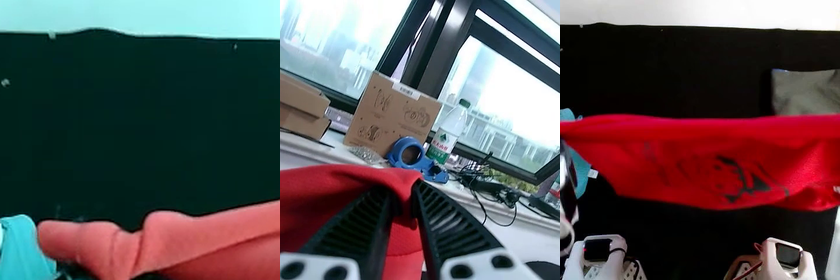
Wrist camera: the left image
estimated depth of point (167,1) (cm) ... 54.4
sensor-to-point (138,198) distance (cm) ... 48.6
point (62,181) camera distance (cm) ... 49.2
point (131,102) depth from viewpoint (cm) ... 51.9
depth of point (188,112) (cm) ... 51.7
